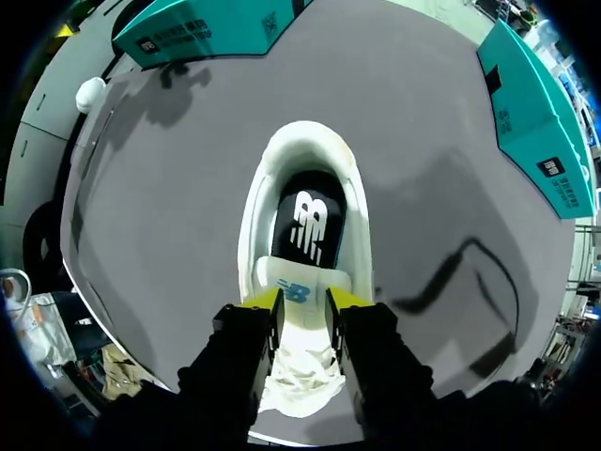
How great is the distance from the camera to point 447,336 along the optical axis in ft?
0.596

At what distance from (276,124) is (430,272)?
9.86 inches

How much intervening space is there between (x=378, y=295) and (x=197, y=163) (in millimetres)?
267

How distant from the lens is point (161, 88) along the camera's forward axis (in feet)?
0.803

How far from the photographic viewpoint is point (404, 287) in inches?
7.61

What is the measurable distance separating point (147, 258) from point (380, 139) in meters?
0.350

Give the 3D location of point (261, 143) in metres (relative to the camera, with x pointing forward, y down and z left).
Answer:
(0.216, -0.085, 0.050)

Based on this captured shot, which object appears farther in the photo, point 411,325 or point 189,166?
point 189,166

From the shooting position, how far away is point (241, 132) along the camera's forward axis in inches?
8.65

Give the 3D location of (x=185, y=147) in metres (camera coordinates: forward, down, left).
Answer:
(0.226, -0.095, 0.163)

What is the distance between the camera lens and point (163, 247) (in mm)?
218

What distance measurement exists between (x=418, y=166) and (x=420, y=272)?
4.82 inches

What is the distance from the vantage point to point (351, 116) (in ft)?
0.691

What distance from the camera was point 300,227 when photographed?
6.05 inches

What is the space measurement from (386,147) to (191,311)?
0.317 metres

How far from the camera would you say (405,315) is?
191mm

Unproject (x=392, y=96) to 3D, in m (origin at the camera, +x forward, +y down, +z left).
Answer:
(0.209, -0.158, -0.116)

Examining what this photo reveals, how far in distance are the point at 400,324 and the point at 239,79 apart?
1.272ft

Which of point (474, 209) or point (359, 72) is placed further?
point (359, 72)

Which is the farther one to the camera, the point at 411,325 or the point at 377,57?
the point at 377,57

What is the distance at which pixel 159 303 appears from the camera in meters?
0.213
